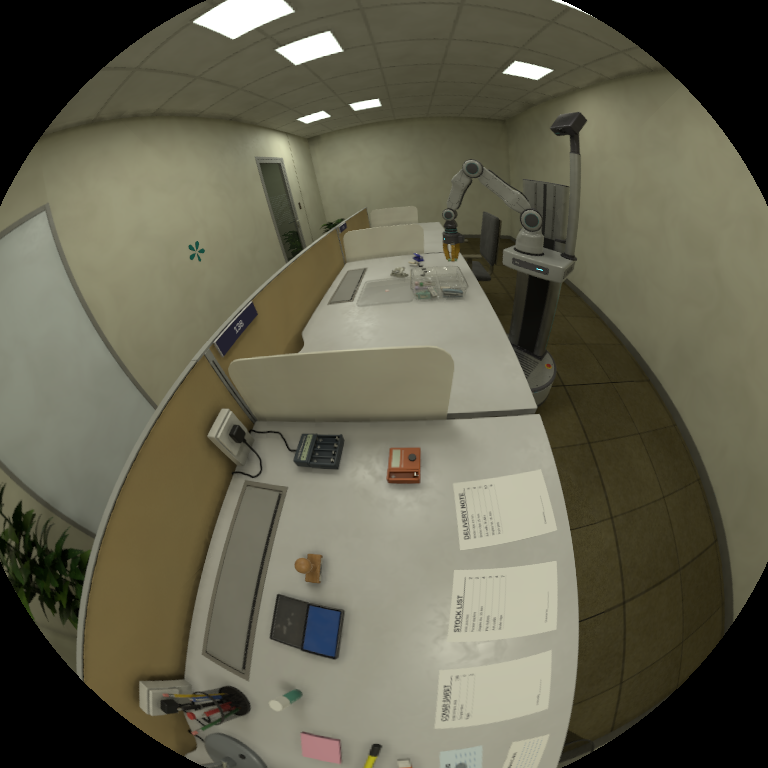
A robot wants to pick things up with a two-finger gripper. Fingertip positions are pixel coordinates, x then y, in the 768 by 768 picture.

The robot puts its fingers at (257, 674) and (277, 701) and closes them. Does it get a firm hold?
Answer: No

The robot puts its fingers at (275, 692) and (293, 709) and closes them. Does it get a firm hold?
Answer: Yes

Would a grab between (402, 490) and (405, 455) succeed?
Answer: No

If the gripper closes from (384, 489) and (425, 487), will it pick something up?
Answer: No

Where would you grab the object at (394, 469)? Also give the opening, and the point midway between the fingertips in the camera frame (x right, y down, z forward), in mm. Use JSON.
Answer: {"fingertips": [[384, 467], [424, 466]], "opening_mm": 88, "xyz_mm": [45, 185, 545]}

